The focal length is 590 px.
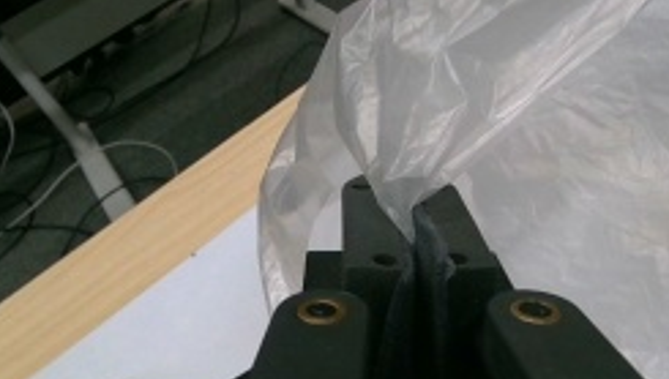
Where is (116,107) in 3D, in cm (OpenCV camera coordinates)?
(-64.5, -24.1, 178.2)

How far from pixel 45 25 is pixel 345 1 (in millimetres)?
823

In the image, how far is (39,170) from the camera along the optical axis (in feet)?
5.516

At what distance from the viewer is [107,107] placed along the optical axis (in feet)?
5.887

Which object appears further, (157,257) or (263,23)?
(263,23)

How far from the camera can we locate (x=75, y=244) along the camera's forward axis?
1.429 meters

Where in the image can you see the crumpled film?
(648, 162)

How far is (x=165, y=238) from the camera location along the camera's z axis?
0.398 metres

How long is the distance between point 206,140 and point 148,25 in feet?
2.407

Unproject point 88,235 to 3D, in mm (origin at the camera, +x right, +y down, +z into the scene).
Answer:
(-588, 112, 1432)

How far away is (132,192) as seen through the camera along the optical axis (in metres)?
1.485

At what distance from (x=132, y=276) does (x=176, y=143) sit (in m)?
1.246

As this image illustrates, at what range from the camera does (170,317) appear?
327 millimetres

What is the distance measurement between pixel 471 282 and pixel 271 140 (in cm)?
36.4

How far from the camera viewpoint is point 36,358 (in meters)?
0.360

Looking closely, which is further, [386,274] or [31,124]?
[31,124]

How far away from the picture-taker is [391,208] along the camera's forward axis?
4.10 inches

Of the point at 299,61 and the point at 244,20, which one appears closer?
the point at 299,61
